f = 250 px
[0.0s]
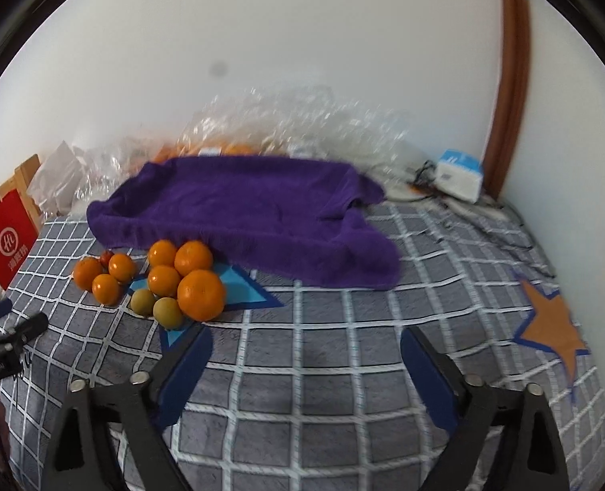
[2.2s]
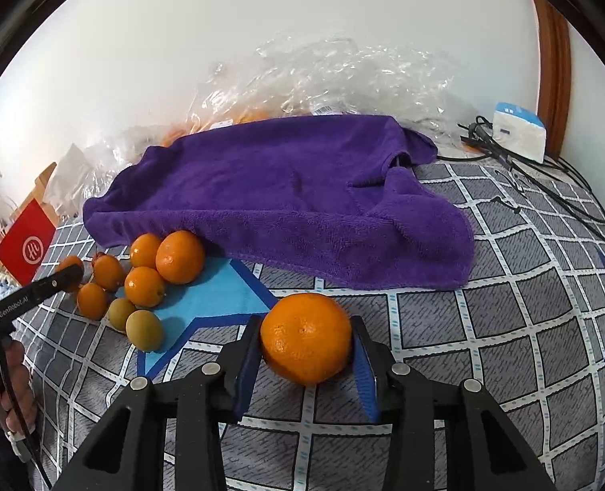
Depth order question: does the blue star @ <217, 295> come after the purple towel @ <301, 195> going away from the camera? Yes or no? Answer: No
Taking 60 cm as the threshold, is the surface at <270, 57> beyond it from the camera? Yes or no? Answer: No
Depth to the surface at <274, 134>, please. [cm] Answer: 30.5 cm
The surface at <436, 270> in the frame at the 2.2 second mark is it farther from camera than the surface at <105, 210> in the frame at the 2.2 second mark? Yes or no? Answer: No
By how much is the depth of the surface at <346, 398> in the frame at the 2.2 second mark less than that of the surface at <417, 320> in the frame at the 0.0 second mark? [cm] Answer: 9.4 cm
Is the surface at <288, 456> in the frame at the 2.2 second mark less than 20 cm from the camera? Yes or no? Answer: Yes
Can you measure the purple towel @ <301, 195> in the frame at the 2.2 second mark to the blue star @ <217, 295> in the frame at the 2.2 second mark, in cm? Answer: 10.9 cm
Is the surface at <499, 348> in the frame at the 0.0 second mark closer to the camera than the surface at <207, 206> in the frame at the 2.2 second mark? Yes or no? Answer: Yes
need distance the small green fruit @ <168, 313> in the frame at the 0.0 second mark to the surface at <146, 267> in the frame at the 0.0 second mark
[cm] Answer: 9.3 cm
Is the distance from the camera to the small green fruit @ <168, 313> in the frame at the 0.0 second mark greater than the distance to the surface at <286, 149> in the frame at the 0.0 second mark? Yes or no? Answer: No
